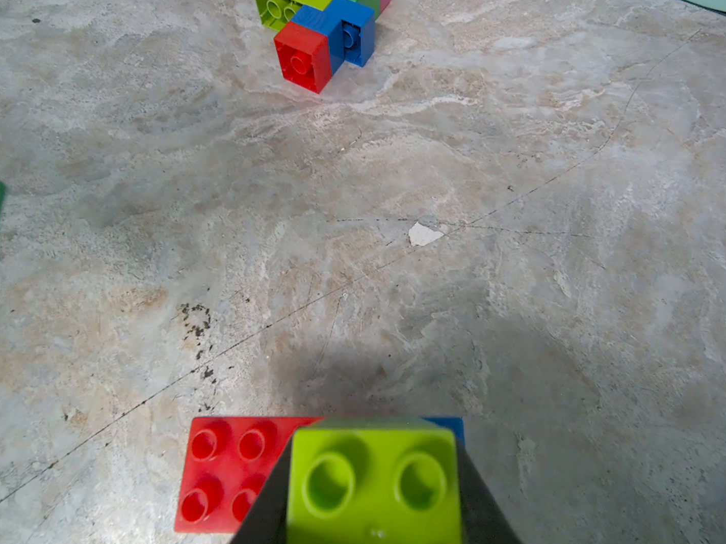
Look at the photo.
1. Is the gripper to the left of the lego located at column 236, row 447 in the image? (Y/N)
N.
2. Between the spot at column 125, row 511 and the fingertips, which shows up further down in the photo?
The spot at column 125, row 511.
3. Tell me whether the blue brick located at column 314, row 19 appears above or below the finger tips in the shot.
Above.
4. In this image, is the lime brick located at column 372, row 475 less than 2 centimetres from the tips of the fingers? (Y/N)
N.
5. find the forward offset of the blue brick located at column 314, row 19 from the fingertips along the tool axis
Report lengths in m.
Roughly 0.224 metres.
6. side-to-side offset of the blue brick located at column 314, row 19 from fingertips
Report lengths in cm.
Left by 3.9 centimetres.
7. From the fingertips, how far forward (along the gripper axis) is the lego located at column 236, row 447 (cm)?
Roughly 1.3 centimetres.
